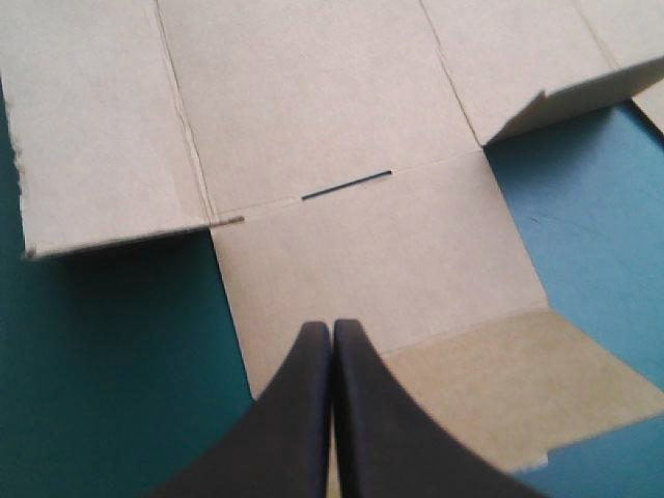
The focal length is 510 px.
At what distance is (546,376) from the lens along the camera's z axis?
0.234 metres

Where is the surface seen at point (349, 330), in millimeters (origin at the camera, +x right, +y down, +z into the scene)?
(4, 23, 109)

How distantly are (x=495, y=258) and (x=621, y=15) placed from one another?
189 mm

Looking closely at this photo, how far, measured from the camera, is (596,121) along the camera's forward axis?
0.319m

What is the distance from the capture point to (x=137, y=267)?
304 millimetres

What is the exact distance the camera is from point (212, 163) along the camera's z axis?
1.035ft

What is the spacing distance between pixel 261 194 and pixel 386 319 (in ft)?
0.344

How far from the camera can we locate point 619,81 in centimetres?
27.0

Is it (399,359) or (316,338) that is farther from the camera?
(399,359)

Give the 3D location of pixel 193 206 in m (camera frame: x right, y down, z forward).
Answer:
(-0.081, -0.010, 0.311)

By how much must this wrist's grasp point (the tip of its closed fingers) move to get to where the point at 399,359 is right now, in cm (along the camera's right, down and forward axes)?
(3.8, 4.4, 16.6)

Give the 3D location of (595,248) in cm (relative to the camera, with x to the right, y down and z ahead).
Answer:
(15.5, 1.4, 30.1)

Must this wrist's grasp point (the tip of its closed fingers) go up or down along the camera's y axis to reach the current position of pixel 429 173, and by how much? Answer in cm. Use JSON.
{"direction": "up", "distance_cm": 6.2}

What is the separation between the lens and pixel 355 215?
0.308m

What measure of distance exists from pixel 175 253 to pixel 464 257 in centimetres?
17.0

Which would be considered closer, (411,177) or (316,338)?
(316,338)

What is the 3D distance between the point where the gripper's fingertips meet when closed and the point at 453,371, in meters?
0.158

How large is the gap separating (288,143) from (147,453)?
193 millimetres

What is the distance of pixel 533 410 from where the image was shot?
214 millimetres

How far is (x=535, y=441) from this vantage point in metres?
0.197

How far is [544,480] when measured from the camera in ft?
0.901

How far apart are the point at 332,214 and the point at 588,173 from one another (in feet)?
0.512

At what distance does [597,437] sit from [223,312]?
0.215m

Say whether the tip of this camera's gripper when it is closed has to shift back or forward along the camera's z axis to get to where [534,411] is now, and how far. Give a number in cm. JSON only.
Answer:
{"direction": "forward", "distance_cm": 9.3}

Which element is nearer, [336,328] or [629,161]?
[336,328]
